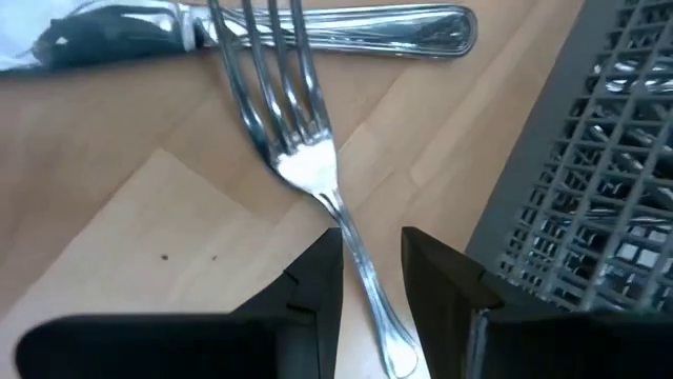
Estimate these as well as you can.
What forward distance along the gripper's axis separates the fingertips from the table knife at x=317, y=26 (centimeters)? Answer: ~2.7 cm
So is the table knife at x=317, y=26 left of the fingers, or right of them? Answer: left
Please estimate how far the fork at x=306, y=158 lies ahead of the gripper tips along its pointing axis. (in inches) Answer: ~0.9 in
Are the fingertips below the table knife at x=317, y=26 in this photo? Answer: yes
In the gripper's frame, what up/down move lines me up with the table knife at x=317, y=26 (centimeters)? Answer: 6.6 cm up
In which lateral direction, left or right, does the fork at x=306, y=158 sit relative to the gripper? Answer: left
